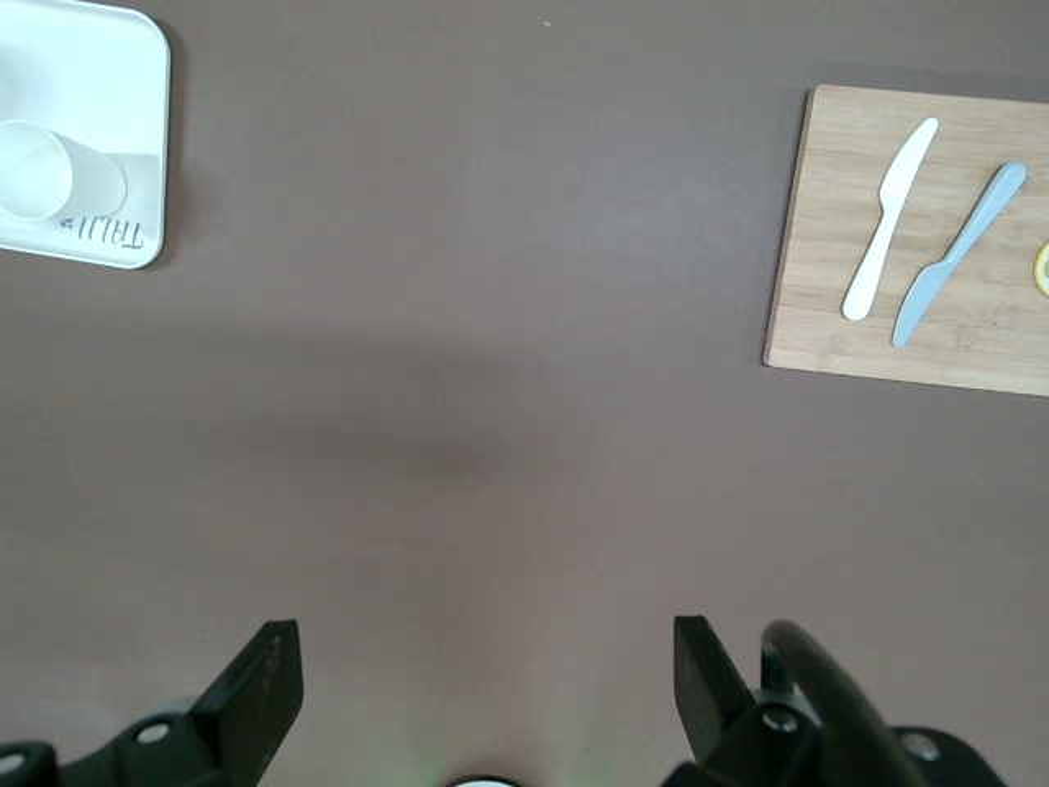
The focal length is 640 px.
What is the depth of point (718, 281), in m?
0.571
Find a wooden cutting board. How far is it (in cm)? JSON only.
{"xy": [980, 336], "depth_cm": 55.4}
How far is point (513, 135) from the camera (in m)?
0.555
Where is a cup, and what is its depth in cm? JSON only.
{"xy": [53, 176], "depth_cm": 54.2}
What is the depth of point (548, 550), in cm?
62.8
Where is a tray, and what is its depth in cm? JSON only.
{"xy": [86, 66], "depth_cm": 55.8}
